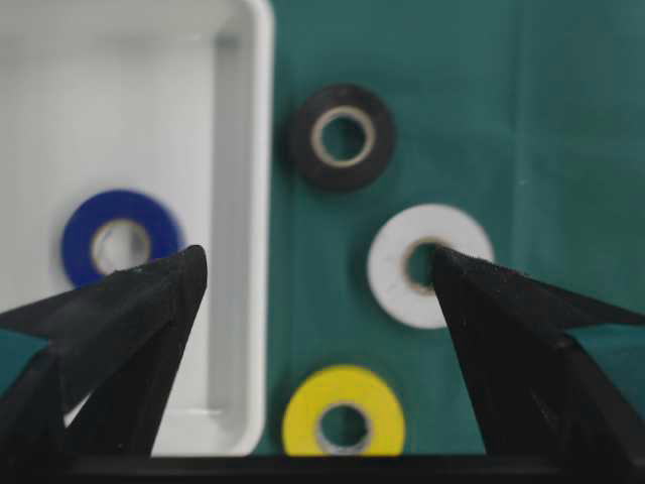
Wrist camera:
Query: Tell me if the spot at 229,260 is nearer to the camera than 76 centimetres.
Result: Yep
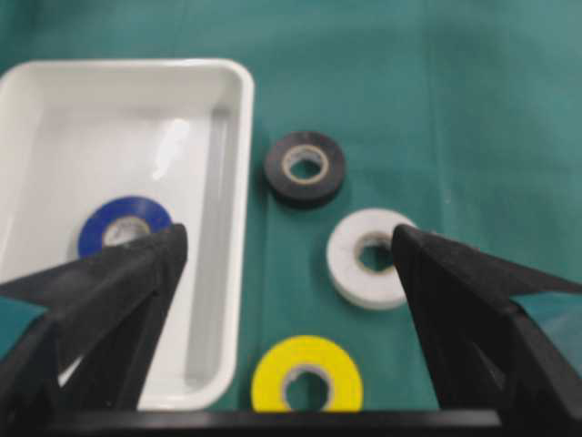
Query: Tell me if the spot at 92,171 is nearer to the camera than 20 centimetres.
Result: Nope
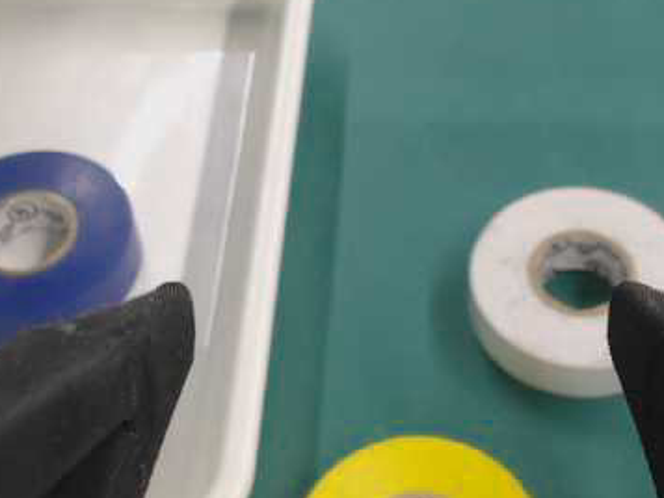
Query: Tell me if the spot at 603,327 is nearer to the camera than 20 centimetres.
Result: Nope
